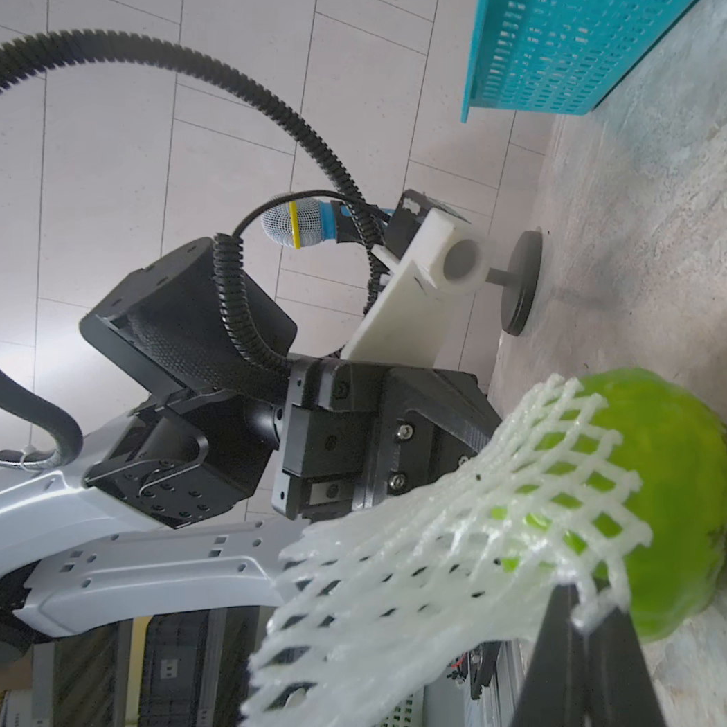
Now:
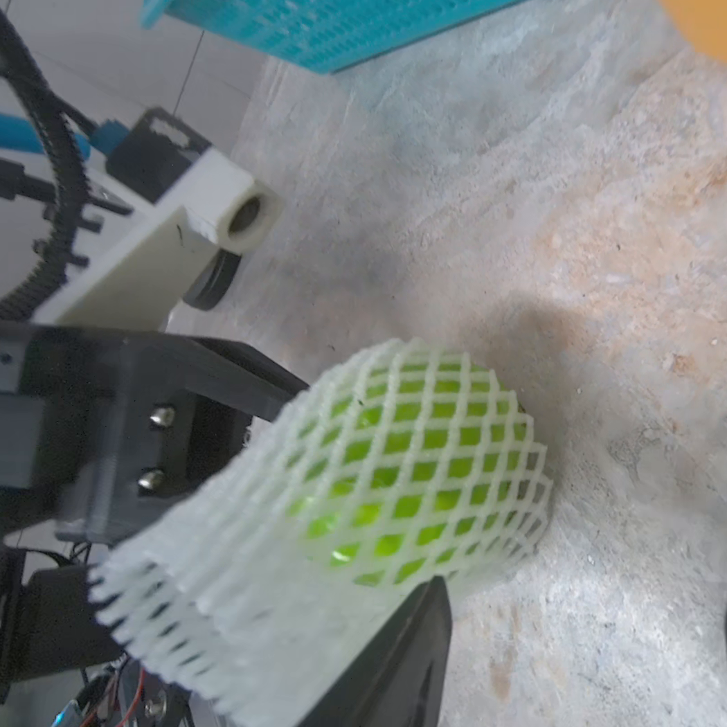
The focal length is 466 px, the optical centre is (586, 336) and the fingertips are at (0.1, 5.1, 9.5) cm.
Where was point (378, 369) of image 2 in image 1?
[550, 399]
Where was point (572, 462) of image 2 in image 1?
out of view
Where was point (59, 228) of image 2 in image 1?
[372, 295]
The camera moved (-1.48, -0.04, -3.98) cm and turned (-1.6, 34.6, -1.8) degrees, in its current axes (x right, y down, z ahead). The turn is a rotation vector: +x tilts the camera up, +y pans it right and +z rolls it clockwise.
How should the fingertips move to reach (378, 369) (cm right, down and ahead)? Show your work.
Match in image 1: (550, 399)
Lens distortion: small
Without the rotation = (550, 399) rotated by (1.6, -34.6, 1.8) degrees = (207, 394)
Parallax in x = 207 - 378 = -171 px
Pixels from centre = 207 - 586 = -379 px
Depth = (focal length × move right - pixels from centre × move ahead) / parallax = (466 × (-1.48) - (-379) × (-3.98)) / (-171) = (-689.68 - 1508.42) / (-171) = -2198.1 / (-171) = 12.9 cm
Right of the camera = (x - centre x) × depth / focal length = (378 - 586) × 12.9 / 466 = -5.8 cm
Down from the camera = (y - centre y) × depth / focal length = (369 - 336) × 12.9 / 466 = 0.9 cm
Offset = (right, down, depth) - fingertips = (-5.8, 0.9, 12.9) - (0.1, 5.1, 9.5) = (-5.9, -4.2, 3.4) cm
If I closed now, would that point be between the fingertips? no
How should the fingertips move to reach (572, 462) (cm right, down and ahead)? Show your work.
Match in image 1: out of view, so can't triangulate
Depth by eye ≈ 17.3 cm
Right of the camera ≈ -0.5 cm
Down from the camera ≈ 4.4 cm
Offset = (right, down, depth) - fingertips = (-0.5, 4.4, 17.3) - (0.1, 5.1, 9.5) = (-0.6, -0.7, 7.8) cm
If I closed now, would that point be between the fingertips? no
